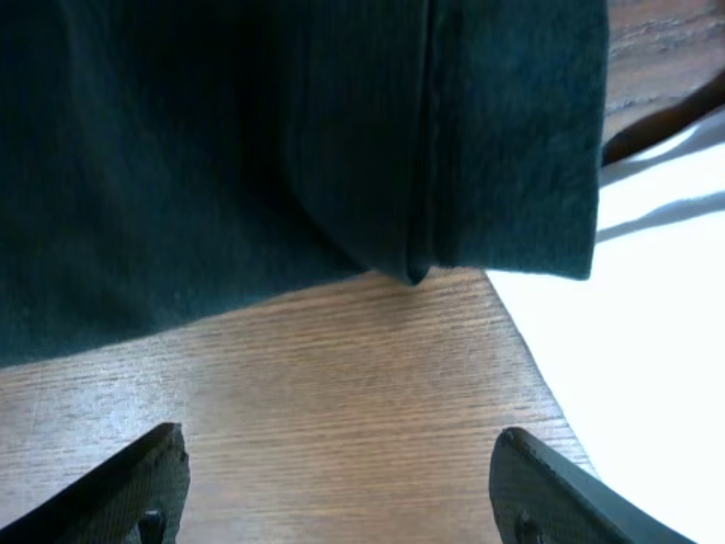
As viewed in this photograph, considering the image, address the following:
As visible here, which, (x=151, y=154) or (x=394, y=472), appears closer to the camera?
(x=151, y=154)

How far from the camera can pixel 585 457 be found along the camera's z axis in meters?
0.136

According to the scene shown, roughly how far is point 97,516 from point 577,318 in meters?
0.094

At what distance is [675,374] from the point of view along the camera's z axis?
4.19 inches

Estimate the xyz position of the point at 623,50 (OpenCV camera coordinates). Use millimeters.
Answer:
(47, -40, 90)

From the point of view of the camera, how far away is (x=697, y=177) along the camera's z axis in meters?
0.091

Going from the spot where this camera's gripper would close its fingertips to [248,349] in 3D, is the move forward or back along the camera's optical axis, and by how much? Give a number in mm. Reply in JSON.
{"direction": "forward", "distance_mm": 34}

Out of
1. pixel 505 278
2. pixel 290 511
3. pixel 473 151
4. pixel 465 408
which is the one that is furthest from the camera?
pixel 290 511

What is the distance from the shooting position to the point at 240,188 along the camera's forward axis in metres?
0.096

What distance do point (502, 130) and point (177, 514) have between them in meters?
0.089

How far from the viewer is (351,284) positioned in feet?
0.386

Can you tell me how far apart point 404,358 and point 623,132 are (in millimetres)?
70

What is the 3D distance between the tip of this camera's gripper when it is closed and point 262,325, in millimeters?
42

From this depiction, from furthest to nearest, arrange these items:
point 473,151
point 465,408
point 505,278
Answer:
1. point 465,408
2. point 505,278
3. point 473,151

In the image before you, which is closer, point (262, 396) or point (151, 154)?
point (151, 154)

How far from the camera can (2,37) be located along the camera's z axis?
0.094 metres

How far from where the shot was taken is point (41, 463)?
158 millimetres

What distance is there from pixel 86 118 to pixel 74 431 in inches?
4.07

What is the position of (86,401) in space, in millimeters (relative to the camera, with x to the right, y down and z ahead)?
(-83, 39, 143)

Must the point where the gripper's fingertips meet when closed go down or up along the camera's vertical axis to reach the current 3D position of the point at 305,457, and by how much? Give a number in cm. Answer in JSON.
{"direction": "down", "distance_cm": 2.1}

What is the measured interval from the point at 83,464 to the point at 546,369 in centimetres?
14.6

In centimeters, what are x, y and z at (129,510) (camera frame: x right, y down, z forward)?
(-3.4, 3.4, 6.8)

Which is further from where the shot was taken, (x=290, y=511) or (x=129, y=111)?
(x=290, y=511)

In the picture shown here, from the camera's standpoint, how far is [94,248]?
0.108 m

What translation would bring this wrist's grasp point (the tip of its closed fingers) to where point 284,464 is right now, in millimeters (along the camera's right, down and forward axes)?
(-19, 24, 53)

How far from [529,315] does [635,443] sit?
4.4cm

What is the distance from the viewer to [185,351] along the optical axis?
0.430 feet
